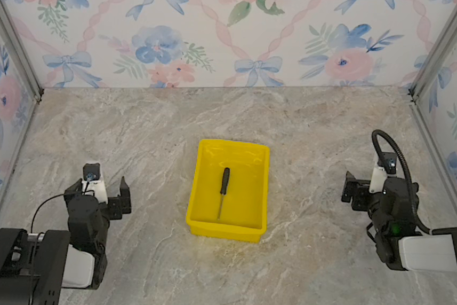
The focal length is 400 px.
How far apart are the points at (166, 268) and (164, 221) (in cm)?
11.3
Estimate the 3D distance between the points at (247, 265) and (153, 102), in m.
0.557
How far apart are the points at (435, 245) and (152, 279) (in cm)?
55.6
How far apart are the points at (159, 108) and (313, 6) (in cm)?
51.3
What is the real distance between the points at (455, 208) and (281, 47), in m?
0.610
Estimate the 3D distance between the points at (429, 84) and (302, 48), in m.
0.406
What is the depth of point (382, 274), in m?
0.877
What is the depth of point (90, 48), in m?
1.144
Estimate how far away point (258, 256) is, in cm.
90.4
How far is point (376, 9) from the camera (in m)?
1.040
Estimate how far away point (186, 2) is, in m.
1.038
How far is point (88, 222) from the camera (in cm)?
71.4
